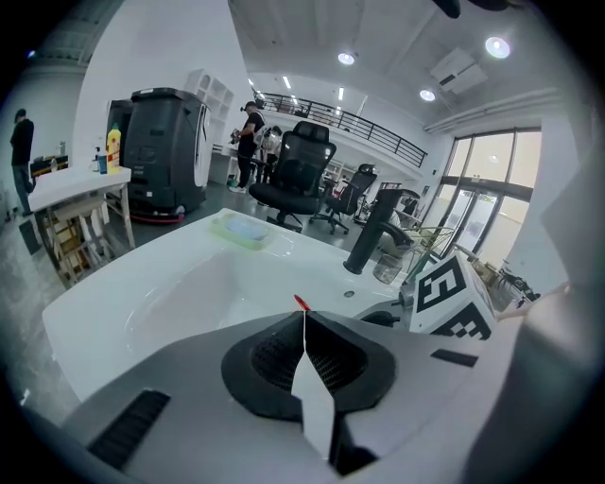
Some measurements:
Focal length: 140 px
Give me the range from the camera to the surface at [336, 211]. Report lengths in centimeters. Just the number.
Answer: 204.2
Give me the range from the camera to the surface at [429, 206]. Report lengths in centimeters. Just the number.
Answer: 419.5
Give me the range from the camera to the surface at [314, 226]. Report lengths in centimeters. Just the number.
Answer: 203.5
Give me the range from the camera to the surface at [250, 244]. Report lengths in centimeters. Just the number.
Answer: 25.2
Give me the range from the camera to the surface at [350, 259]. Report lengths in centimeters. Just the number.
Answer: 30.1
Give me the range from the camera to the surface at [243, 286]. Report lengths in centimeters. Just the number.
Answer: 26.5
